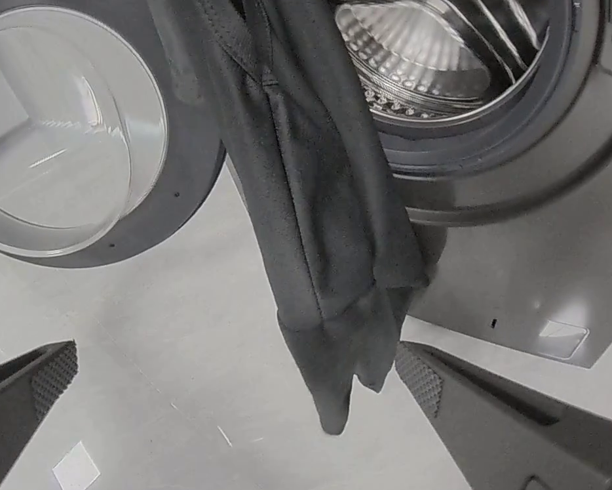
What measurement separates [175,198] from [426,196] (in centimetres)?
31.6

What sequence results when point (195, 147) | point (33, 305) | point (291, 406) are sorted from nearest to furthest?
point (195, 147) → point (291, 406) → point (33, 305)

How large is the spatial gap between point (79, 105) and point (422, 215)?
422mm

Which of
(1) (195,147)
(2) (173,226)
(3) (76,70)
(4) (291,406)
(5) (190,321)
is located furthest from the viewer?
(5) (190,321)

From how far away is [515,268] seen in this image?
37.8 cm

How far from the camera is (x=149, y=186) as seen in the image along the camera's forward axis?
0.412 metres

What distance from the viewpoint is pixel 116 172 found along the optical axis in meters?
0.385

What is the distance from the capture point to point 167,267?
80.1cm

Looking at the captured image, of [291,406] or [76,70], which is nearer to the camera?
[76,70]

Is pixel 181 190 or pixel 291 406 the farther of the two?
pixel 291 406

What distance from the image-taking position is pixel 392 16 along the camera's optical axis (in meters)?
0.502

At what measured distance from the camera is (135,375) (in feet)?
1.987

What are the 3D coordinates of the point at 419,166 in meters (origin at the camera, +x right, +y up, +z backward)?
(0.123, 0.079, -0.358)

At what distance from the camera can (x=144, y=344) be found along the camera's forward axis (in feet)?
2.152

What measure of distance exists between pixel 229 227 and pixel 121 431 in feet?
1.717

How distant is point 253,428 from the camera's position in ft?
1.678

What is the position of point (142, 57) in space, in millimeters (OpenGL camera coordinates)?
(-176, 205, -308)

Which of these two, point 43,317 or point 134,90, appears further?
point 43,317

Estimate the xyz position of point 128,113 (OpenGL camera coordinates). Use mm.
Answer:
(-203, 148, -336)

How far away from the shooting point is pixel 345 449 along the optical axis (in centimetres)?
46.8

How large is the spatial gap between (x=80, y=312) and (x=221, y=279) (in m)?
0.388

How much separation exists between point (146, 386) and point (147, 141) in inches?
18.41

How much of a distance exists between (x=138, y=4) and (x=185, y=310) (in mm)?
590
